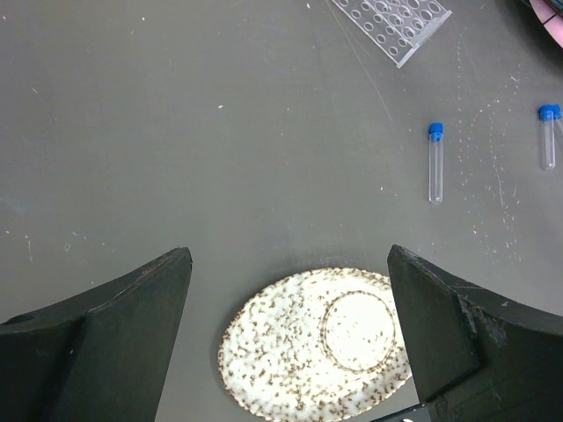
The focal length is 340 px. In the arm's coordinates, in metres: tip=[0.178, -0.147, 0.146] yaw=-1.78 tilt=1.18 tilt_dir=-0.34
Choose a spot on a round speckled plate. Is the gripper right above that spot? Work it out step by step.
Round speckled plate: pixel (311, 351)
Spot straight below the gripper: (241, 281)
Error right in the picture ≈ 0.057 m
Error up in the picture ≈ -0.052 m
Picture right, in the arm's axes = (cos(yaw), sin(yaw)) = (cos(-1.78), sin(-1.78)) = (-0.208, -0.978)
Picture up, in the arm's axes = (-sin(yaw), cos(yaw)) = (0.978, -0.208)
Move = error right × picture right + error up × picture up = 0.057 × (-0.208, -0.978) + (-0.052) × (0.978, -0.208) = (-0.063, -0.045) m
New position = tip + move = (0.178, -0.147) + (-0.063, -0.045) = (0.115, -0.192) m
Distance to move = √((-0.063)² + (-0.045)²) = 0.077 m
Lined up (within 0.02 m)? 0.077 ≥ 0.02, so no
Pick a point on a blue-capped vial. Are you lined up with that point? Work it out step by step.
Blue-capped vial: pixel (436, 127)
Spot straight below the gripper: (241, 281)
Error right in the picture ≈ 0.197 m
Error up in the picture ≈ 0.162 m
Picture right, in the arm's axes = (cos(yaw), sin(yaw)) = (cos(-1.78), sin(-1.78)) = (-0.208, -0.978)
Picture up, in the arm's axes = (-sin(yaw), cos(yaw)) = (0.978, -0.208)
Move = error right × picture right + error up × picture up = 0.197 × (-0.208, -0.978) + 0.162 × (0.978, -0.208) = (0.117, -0.226) m
New position = tip + move = (0.178, -0.147) + (0.117, -0.226) = (0.295, -0.373) m
Distance to move = √(0.117² + (-0.226)²) = 0.254 m
Lined up (within 0.02 m)? 0.254 ≥ 0.02, so no
